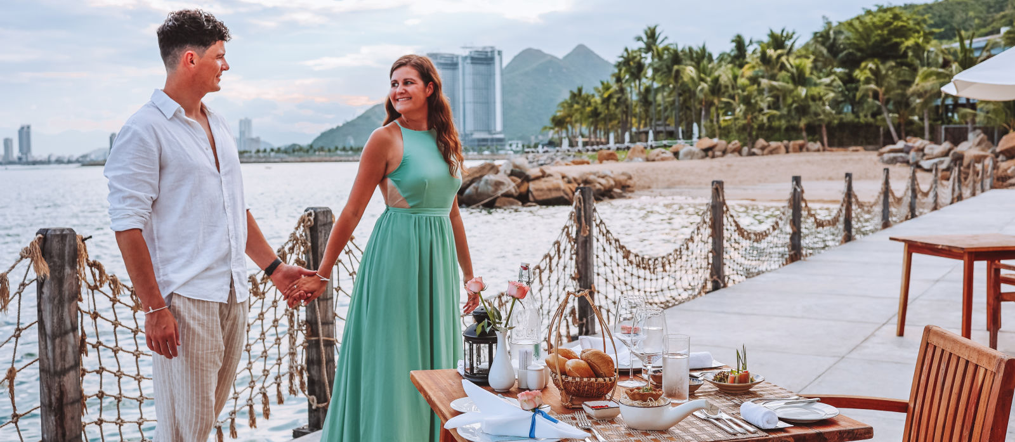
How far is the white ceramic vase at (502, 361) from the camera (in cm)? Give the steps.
Opposite edges: (501, 331), (501, 391)
Physical size ≈ 15.7 cm
Apparent size = 391 - 331 = 60 px
Focal length ≈ 780 px
Depth = focal length × physical size / apparent size = 780 × 15.7 / 60 = 204.1 cm
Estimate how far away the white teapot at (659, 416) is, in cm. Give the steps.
Opposite edges: (619, 408), (709, 406)
Physical size ≈ 20.0 cm
Apparent size = √((709 - 619)² + (408 - 406)²) = 90 px
Depth = focal length × physical size / apparent size = 780 × 20.0 / 90 = 173.3 cm
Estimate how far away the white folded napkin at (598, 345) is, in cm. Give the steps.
Opposite edges: (578, 337), (630, 359)
Physical size ≈ 16.6 cm
Apparent size = √((630 - 578)² + (359 - 337)²) = 56 px
Depth = focal length × physical size / apparent size = 780 × 16.6 / 56 = 231.2 cm
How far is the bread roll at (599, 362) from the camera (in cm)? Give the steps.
Opposite edges: (588, 348), (611, 376)
Physical size ≈ 9.2 cm
Apparent size = √((611 - 588)² + (376 - 348)²) = 36 px
Depth = focal length × physical size / apparent size = 780 × 9.2 / 36 = 199.3 cm
